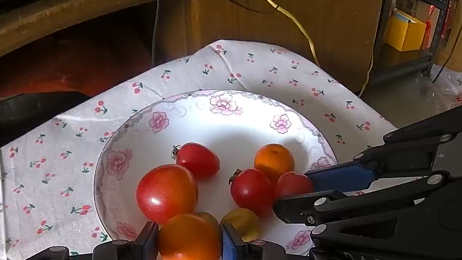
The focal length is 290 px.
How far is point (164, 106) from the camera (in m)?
0.258
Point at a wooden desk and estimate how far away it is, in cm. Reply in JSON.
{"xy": [250, 26], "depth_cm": 35.0}
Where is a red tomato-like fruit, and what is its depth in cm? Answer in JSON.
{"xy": [292, 185], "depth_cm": 17.9}
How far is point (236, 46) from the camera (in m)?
0.332
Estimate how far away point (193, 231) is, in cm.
14.1
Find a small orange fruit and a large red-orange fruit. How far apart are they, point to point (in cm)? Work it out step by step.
Small orange fruit: at (189, 244), depth ≈ 13.8 cm
Large red-orange fruit: at (166, 192), depth ≈ 18.0 cm
Offset across the image ≈ 2.6 cm
Depth offset = 18.0 - 13.8 = 4.2 cm
Distance = √(offset across the image² + depth offset²) = √(2.6² + 4.2²) = 4.9 cm
